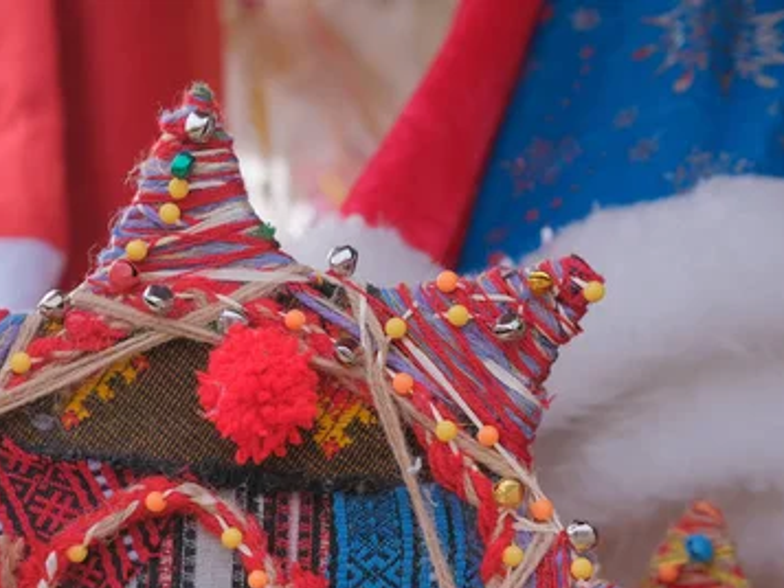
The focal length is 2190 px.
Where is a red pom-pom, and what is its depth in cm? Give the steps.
Location: (260, 391)
Endpoints: (253, 330), (266, 457)
Size in pixels = sqrt((266 - 253)^2 + (457 - 330)^2) = 128 px
Physical size ≈ 4.0 cm
Depth = focal length * physical size / size in pixels = 2190 * 4.0 / 128 = 68.4 cm
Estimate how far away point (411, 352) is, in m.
0.69
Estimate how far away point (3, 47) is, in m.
0.89
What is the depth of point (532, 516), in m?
0.69
